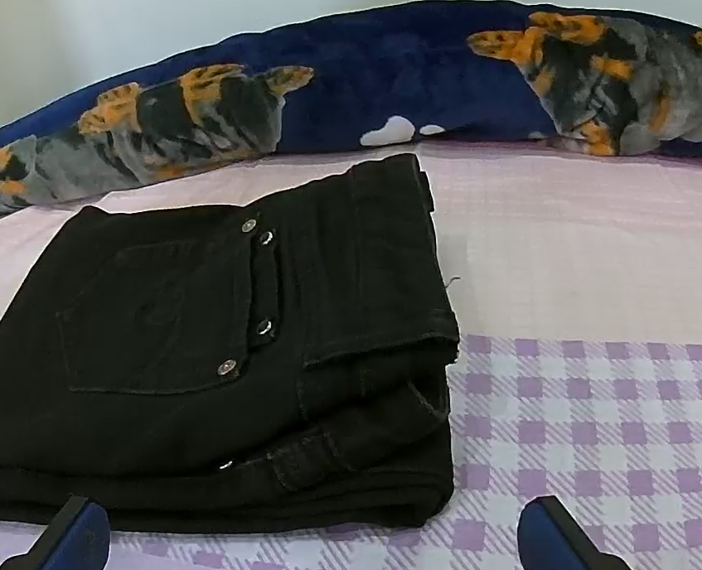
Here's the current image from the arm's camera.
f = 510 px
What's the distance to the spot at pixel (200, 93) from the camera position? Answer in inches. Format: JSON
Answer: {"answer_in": 18}
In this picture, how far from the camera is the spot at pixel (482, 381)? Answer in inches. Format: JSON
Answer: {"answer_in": 9}
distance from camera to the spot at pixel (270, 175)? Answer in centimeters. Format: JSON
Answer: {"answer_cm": 45}
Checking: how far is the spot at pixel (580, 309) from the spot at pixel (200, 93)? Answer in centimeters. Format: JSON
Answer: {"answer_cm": 38}
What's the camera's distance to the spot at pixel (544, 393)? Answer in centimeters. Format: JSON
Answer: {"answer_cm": 21}
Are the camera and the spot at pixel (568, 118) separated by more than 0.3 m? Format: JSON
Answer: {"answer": true}
